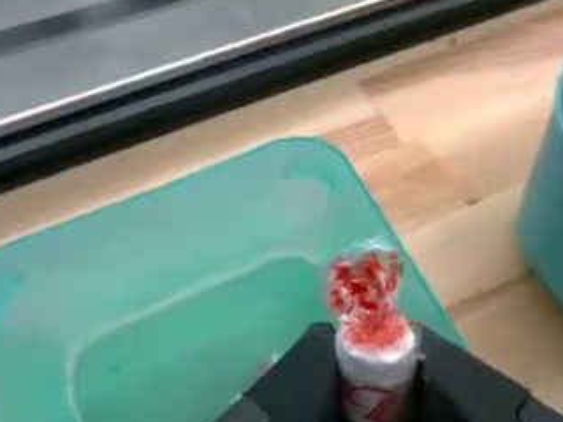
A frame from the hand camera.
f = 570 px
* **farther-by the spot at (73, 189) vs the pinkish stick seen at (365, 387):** 18.0 centimeters
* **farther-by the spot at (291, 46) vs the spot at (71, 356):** 6.4 centimeters
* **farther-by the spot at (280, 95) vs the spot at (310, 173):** 8.9 centimeters
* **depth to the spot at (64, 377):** 21.7 centimeters
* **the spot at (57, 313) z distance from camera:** 21.1 centimeters
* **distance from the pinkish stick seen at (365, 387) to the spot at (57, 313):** 16.1 centimeters
